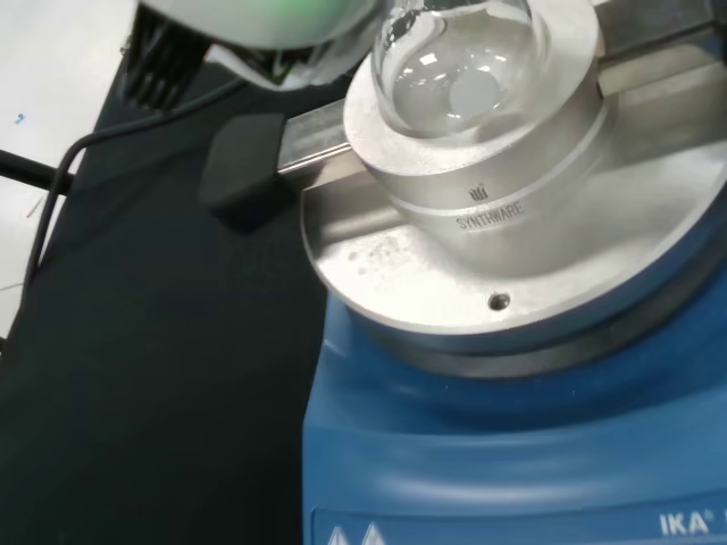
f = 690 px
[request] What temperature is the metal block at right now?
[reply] I can't tell its temperature from the photo.
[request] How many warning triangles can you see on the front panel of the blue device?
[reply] There are two warning triangles in view.
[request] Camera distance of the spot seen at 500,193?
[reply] around 19.0 cm
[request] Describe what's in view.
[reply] A clear glass vessel sits in a silver metal holder on top of a blue lab device, with a black surface and a cable to the left.
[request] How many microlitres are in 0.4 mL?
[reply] 400 microlitres
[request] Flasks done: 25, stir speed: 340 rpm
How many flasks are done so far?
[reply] 25 flasks
